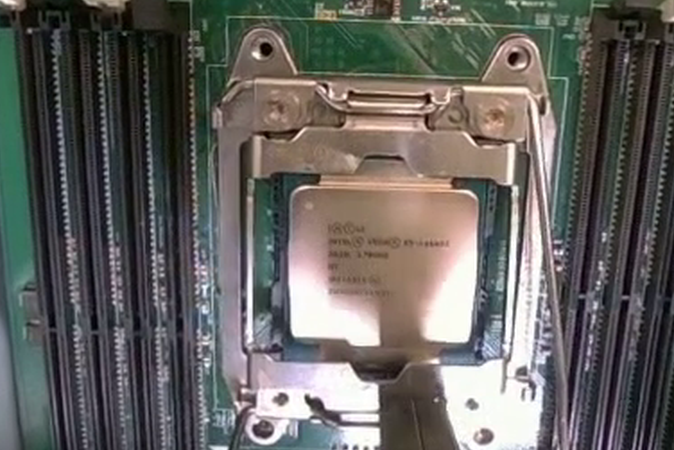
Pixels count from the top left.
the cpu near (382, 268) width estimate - 4.3 cm
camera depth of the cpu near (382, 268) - 16.0 cm
